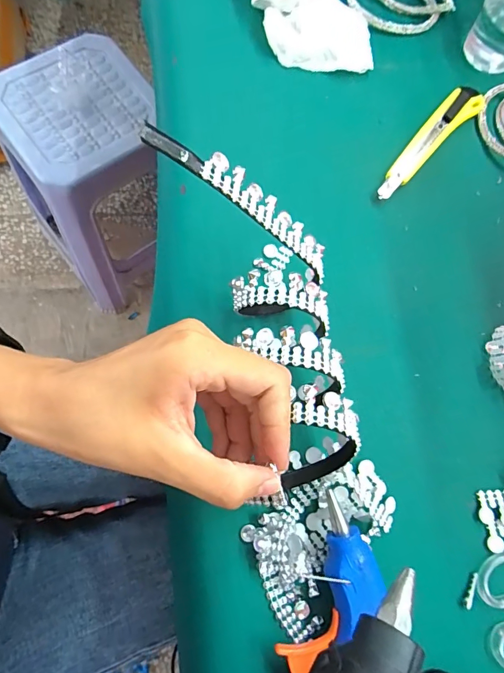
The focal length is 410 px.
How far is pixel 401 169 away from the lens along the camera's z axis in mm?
312

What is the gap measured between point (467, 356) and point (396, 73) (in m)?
0.236

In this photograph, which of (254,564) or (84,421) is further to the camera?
(254,564)

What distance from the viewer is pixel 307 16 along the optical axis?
1.080 feet

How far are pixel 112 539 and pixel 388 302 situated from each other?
30.6 cm

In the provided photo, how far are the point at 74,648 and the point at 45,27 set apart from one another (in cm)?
167.3

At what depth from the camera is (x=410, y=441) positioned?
267 millimetres

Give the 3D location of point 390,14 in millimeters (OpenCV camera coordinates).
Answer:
(121, -280, 364)

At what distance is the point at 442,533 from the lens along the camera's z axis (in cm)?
25.7

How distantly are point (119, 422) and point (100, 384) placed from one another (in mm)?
19

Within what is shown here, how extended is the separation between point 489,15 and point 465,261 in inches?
8.17

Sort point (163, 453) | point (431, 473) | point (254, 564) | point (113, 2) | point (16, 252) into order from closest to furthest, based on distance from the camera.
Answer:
point (163, 453)
point (254, 564)
point (431, 473)
point (16, 252)
point (113, 2)

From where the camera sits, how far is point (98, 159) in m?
0.662

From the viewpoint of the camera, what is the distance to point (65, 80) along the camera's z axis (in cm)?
69.5

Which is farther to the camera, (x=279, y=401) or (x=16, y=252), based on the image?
(x=16, y=252)

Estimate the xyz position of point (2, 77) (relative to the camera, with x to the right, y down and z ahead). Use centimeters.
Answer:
(-42.6, -44.2, 70.5)

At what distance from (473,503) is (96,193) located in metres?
0.668

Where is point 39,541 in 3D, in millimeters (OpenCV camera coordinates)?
(-207, 200, 393)

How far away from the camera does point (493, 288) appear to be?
30.6 cm

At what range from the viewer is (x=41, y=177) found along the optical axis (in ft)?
2.138

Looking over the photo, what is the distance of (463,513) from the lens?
0.261 m

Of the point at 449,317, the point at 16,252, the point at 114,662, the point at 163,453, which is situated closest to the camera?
the point at 163,453
